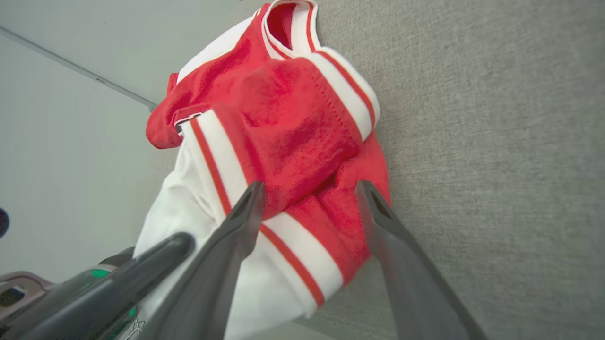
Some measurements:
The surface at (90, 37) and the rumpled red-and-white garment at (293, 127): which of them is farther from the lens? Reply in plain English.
Of the surface at (90, 37) and the rumpled red-and-white garment at (293, 127), the one with the larger depth is the surface at (90, 37).

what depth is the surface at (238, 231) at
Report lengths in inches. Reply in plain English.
The depth of the surface at (238, 231) is 3.1 inches.

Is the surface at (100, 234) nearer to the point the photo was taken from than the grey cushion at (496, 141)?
Nope

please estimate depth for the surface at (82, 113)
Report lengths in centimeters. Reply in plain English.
Along the camera's viewing axis, the surface at (82, 113) is 103.3 centimeters out.

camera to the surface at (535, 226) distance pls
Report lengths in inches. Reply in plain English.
Seen from the camera, the surface at (535, 226) lies at a depth of 3.3 inches.

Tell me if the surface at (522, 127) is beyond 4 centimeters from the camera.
Yep

